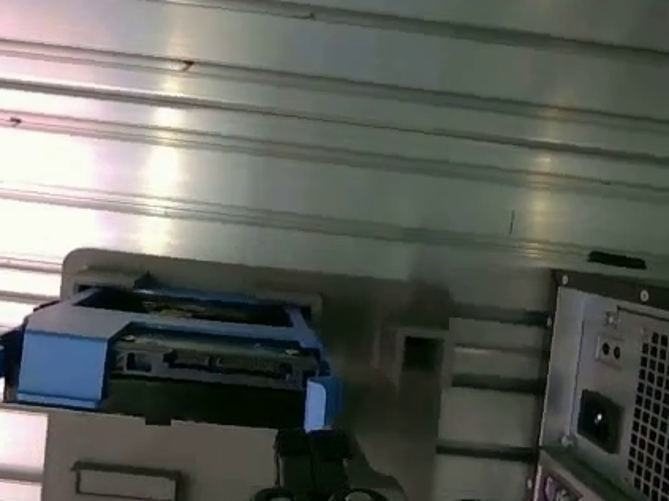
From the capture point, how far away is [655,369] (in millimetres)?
304

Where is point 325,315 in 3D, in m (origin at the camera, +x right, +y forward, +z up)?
(-0.006, 0.355, -0.036)

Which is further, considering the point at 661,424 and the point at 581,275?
the point at 581,275

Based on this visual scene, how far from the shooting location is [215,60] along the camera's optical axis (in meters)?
0.347

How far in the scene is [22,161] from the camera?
33.5 cm

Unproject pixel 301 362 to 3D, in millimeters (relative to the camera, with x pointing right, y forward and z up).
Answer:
(-11, 208, -37)

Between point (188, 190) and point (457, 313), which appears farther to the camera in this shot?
point (457, 313)

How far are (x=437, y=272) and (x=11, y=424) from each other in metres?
0.257

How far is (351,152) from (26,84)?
189mm

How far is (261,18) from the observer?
0.349 meters

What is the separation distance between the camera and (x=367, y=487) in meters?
0.129

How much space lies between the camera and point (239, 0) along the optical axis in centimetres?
34.8

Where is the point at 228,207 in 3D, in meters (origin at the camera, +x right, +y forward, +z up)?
(-0.061, 0.354, 0.024)

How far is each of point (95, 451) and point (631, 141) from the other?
353 mm

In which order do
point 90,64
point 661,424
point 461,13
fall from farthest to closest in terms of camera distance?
point 461,13, point 90,64, point 661,424

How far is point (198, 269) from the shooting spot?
346 mm

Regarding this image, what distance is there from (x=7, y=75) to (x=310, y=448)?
0.294 metres

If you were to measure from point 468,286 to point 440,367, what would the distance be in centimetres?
6.2

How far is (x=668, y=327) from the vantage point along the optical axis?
297 millimetres

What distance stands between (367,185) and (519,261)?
0.323ft

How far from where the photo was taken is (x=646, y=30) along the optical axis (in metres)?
0.378

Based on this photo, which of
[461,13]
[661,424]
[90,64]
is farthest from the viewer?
[461,13]

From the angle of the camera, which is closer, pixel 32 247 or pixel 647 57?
pixel 32 247
